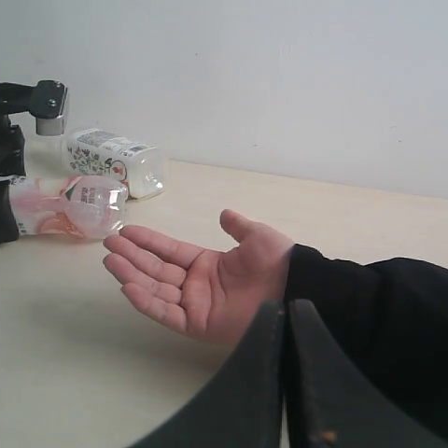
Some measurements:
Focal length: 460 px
- How far ahead of the fingertips is the pink bottle, measured along the gripper's pointing direction? No need to be exact. Reply in plain English.
- Estimated 323 millimeters.
- Which direction, left or right, aligns the end effector with the pink bottle? Reply in plain English.
- Should be left.
